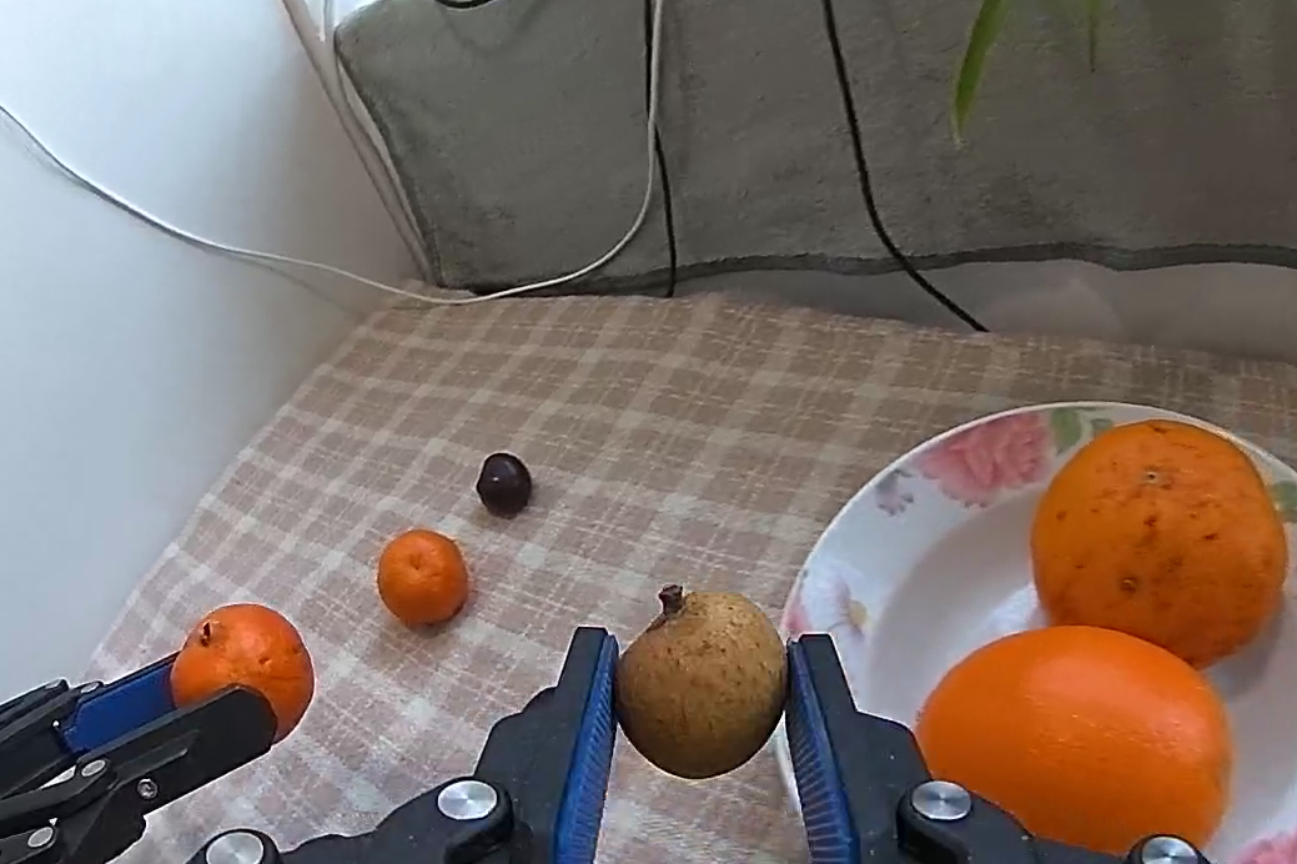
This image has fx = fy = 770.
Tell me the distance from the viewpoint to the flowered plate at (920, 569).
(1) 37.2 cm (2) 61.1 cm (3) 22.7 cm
3
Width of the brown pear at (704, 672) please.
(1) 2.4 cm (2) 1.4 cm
1
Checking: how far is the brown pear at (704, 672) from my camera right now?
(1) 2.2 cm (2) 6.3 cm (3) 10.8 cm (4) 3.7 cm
3
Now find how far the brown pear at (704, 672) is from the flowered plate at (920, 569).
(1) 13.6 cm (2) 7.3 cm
1
